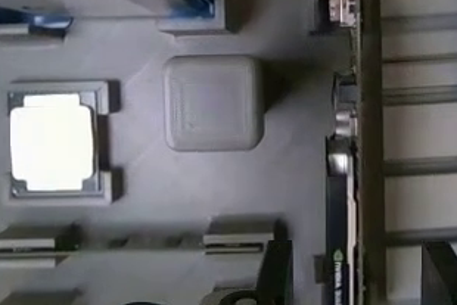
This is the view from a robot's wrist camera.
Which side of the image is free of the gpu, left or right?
left

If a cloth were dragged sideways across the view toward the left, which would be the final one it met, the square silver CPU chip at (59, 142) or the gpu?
the square silver CPU chip

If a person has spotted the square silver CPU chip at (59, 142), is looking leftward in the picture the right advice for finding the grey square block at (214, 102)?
no

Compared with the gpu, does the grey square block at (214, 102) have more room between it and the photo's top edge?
no

